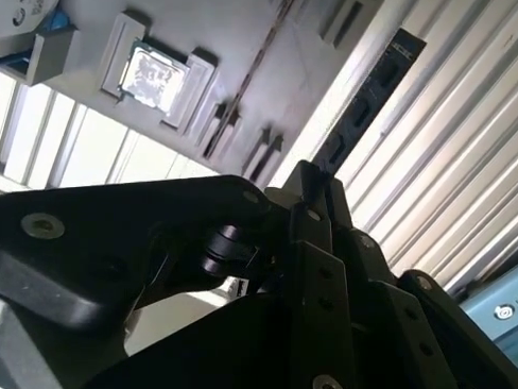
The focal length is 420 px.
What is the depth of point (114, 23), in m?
0.26
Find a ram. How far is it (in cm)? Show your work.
Location: (370, 97)
Edge pixels: (324, 169), (413, 35)
Size in the image = √((413 − 324)² + (169 − 35)²) = 161 px
Physical size ≈ 5.4 cm
Depth = focal length × physical size / size in the image = 420 × 5.4 / 161 = 14.1 cm
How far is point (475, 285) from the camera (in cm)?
38.1
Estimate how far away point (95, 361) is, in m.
0.07
